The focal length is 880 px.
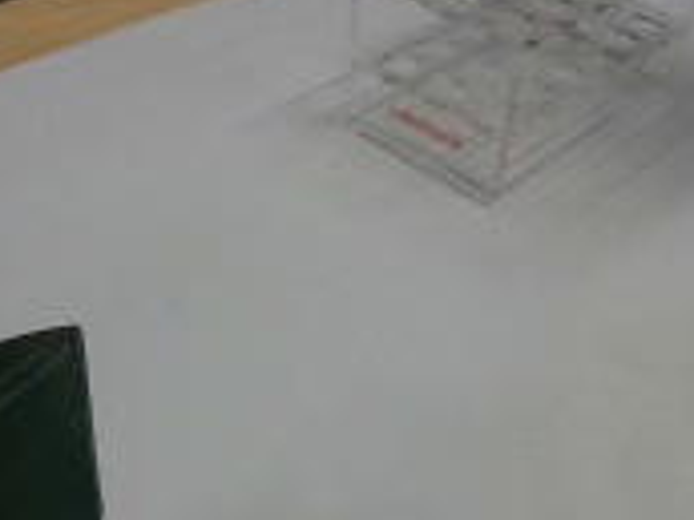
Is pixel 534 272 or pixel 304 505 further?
pixel 534 272

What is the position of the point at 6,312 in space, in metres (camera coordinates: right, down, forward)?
(-0.110, 0.018, 0.297)

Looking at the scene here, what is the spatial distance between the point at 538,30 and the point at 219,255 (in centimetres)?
14.0

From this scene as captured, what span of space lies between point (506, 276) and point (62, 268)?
0.157 meters

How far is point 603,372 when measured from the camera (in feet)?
0.935

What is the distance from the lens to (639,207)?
1.171 ft

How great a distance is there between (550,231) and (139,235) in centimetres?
15.6

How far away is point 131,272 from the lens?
314 millimetres

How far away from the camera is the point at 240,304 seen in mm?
305

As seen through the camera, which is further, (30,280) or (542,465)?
(30,280)

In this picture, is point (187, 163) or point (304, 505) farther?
point (187, 163)

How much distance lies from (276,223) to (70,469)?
10.10 inches

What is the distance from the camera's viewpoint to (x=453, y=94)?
0.371 meters

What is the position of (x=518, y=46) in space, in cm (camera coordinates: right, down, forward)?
(6.0, -7.4, 30.6)

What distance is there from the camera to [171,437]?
0.260m

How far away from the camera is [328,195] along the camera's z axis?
0.353 m

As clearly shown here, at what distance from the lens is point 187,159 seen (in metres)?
0.367
